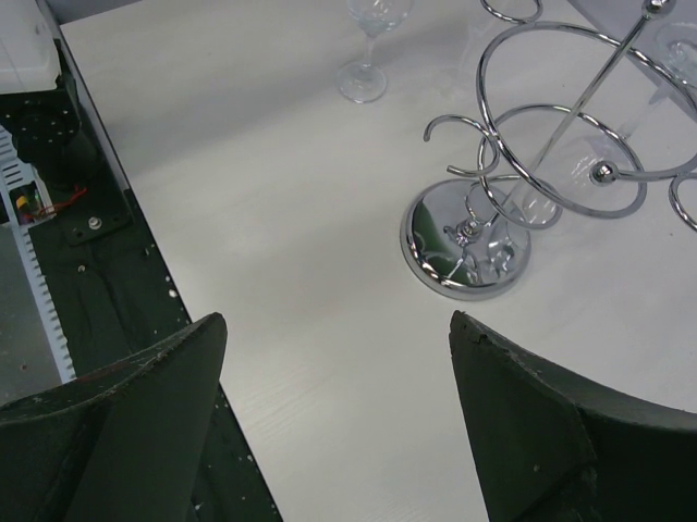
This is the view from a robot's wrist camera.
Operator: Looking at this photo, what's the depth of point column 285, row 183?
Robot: 508 millimeters.
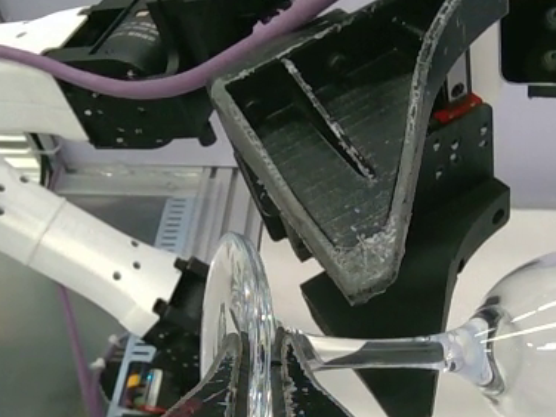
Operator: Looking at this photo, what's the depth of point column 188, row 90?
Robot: 267 millimeters.
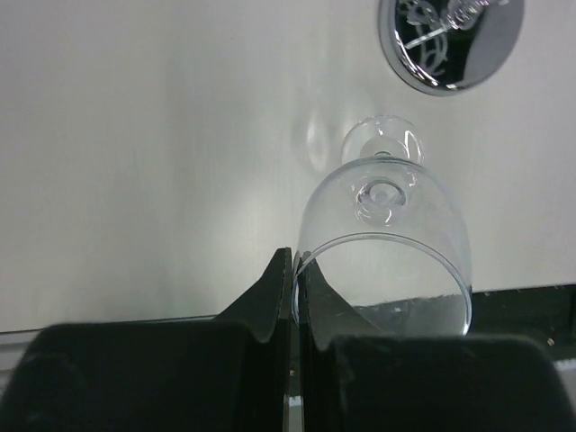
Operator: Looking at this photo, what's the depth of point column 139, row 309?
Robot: 370 millimeters.
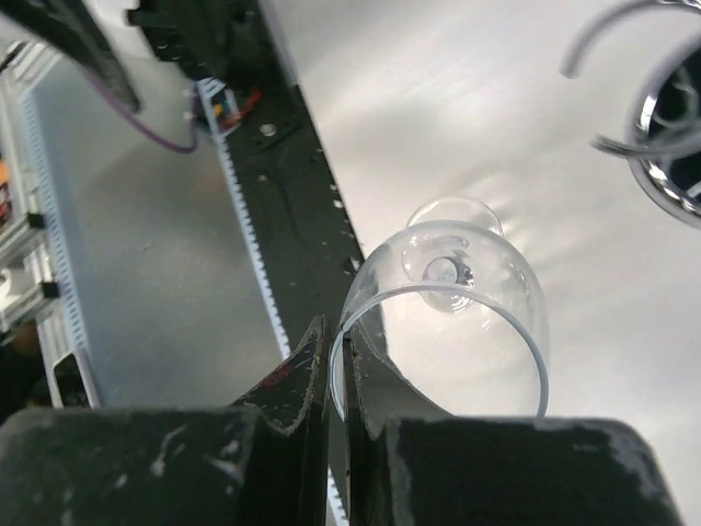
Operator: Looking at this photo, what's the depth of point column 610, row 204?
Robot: 326 millimeters.
